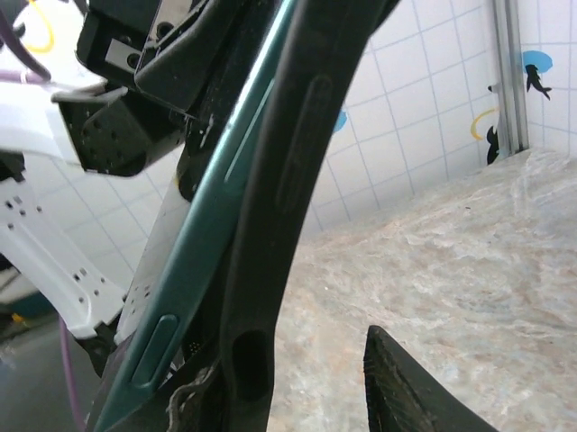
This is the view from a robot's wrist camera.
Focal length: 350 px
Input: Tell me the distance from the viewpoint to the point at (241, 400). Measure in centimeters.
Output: 8 cm.
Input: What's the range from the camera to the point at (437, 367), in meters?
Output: 0.38 m.
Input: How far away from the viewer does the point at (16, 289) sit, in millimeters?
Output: 870 mm.
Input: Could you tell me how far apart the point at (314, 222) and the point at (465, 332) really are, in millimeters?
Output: 431 mm.
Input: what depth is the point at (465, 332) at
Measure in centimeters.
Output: 41 cm.
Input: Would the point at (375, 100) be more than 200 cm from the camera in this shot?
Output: No.
